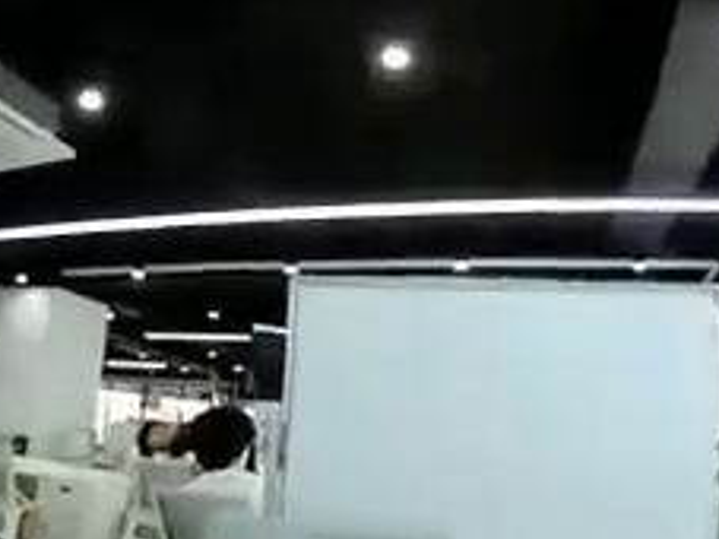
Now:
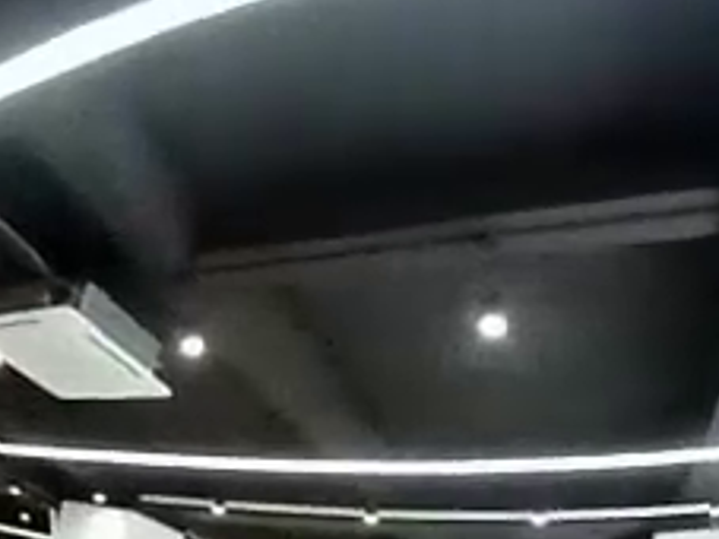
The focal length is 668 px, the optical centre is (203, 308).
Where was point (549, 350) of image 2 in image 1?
[463, 90]
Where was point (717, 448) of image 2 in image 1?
[639, 198]
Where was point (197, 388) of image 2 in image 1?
[101, 145]
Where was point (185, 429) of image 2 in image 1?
[96, 193]
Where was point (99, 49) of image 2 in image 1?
out of view
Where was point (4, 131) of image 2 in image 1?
out of view
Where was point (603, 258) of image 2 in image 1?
out of view
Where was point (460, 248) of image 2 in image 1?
out of view
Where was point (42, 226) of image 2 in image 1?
out of view
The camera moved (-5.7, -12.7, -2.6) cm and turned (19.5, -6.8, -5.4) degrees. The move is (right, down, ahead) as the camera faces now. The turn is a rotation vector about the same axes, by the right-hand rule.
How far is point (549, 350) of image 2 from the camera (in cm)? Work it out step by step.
Same point in image 1: (463, 90)
Lens distortion: too large to triangulate
Estimated depth: about 325.8 cm
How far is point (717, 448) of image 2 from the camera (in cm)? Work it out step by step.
Same point in image 1: (639, 198)
Lens distortion: too large to triangulate
Estimated depth: about 320.7 cm
